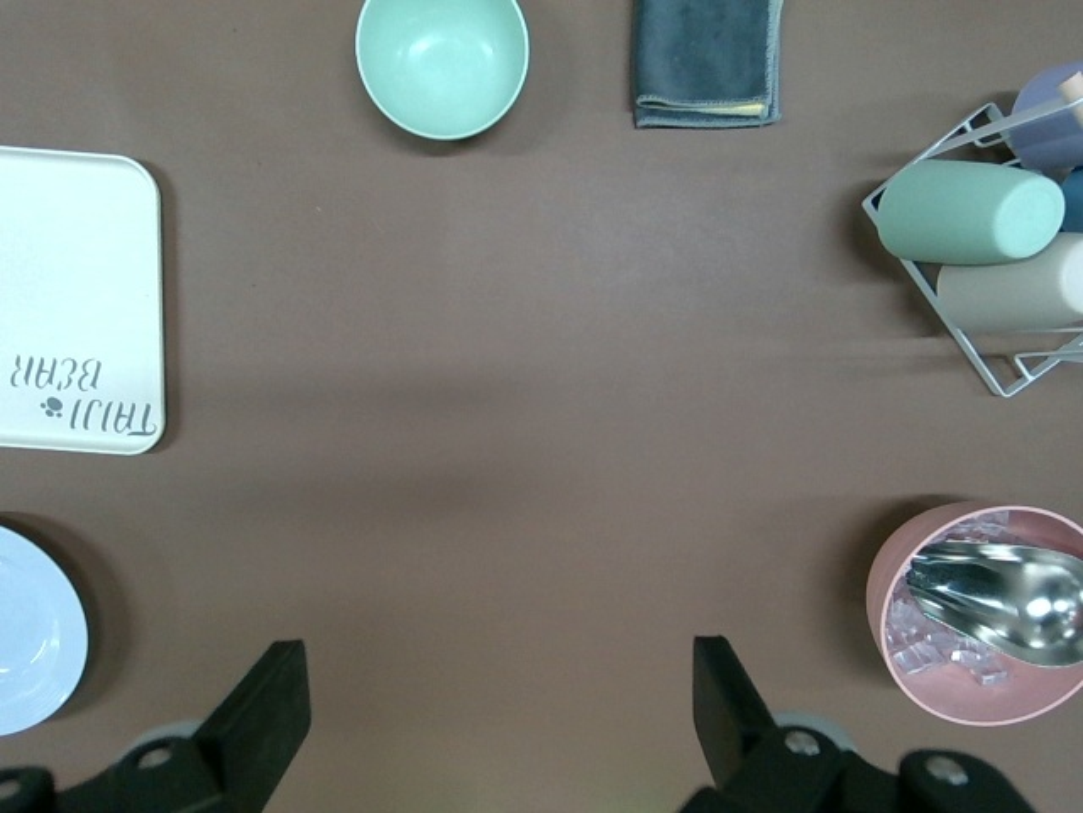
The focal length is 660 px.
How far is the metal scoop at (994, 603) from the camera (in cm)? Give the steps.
True size: about 9.3 cm
Edges: (992, 645), (999, 544)
Apparent size = sqrt((999 - 992)^2 + (645 - 544)^2) = 101 px
Distance from the camera = focal length * true size / apparent size = 660 * 9.3 / 101 = 60.8 cm
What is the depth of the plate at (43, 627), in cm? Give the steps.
True size: about 16.3 cm
Edges: (43, 553), (43, 720)
Apparent size = 720 - 553 = 167 px
Distance from the camera = focal length * true size / apparent size = 660 * 16.3 / 167 = 64.4 cm
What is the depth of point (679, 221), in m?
0.576
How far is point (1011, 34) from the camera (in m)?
0.550
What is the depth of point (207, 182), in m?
0.571
